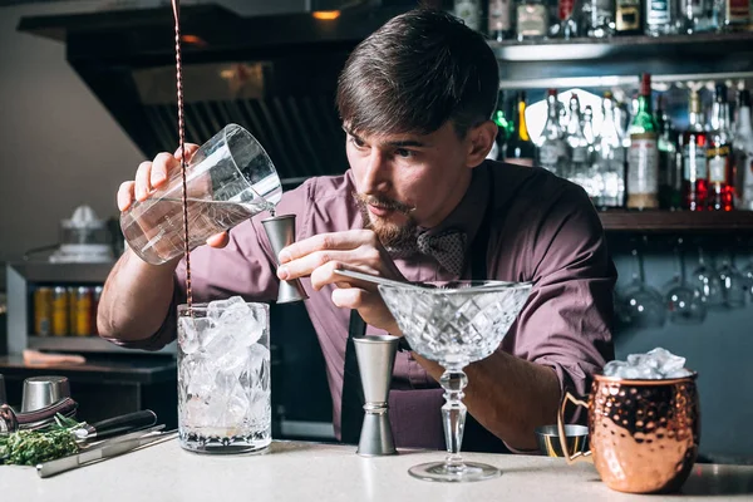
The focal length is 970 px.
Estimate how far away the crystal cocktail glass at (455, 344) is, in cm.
108.6
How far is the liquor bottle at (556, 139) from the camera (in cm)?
304.5
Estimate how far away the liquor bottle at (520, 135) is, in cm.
315.6
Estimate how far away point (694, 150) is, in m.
2.994
